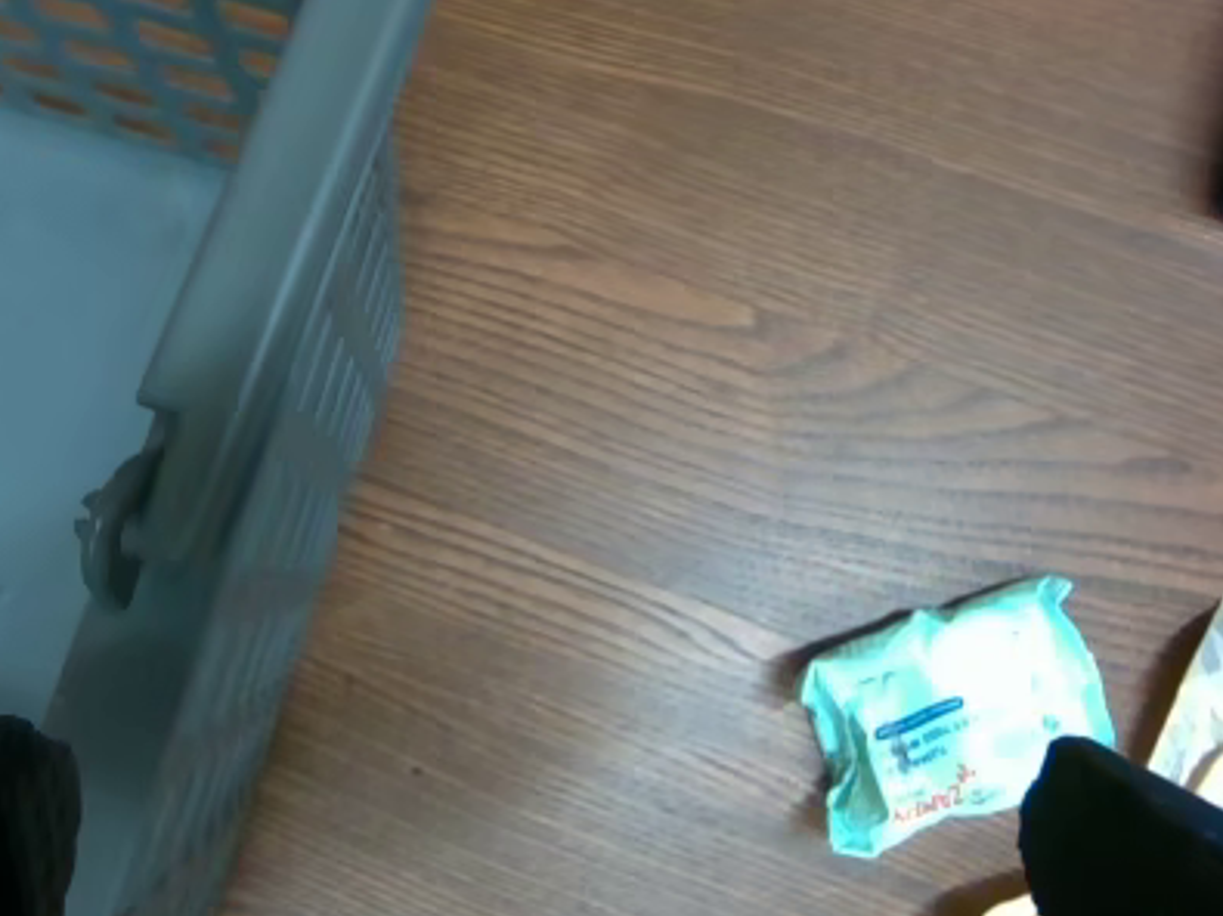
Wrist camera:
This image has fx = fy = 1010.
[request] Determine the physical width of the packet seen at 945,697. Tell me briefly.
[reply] Maybe 75 millimeters.
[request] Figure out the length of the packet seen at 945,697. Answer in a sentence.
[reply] It measures roughly 106 millimeters.
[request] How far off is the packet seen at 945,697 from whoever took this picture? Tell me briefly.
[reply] About 366 millimeters.
